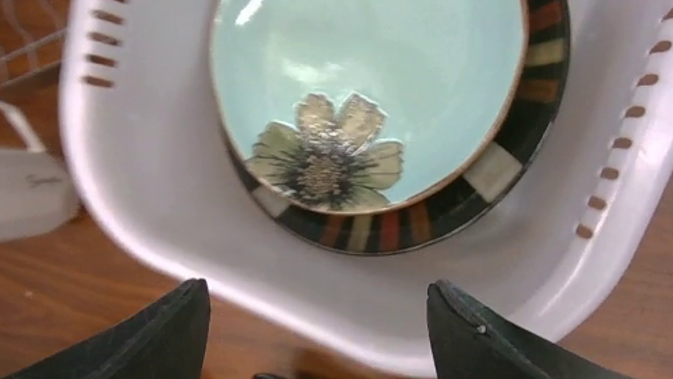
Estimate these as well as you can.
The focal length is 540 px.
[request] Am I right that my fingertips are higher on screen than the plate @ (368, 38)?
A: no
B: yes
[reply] A
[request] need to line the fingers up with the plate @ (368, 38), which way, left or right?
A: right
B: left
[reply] A
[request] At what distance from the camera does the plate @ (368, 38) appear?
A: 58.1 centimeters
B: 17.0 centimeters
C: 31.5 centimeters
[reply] C
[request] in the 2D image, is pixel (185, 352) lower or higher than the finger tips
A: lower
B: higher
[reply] A
